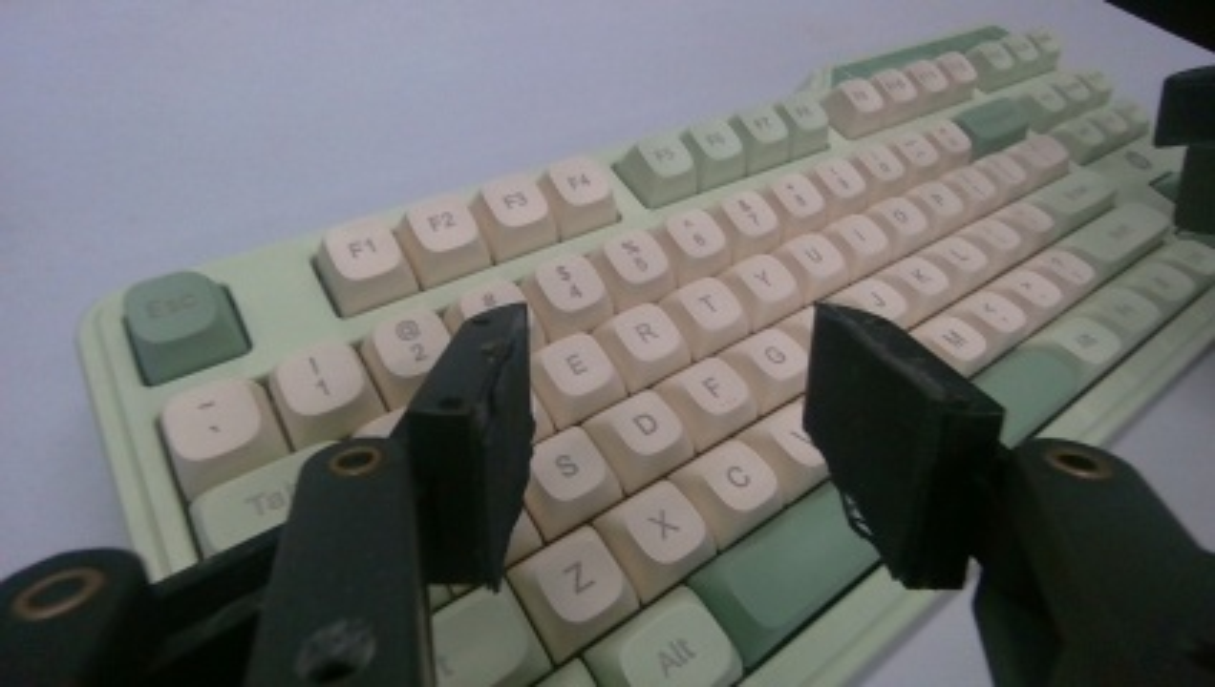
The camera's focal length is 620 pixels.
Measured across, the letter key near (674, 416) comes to 0.7 inches.
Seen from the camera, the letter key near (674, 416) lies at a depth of 5.1 inches.
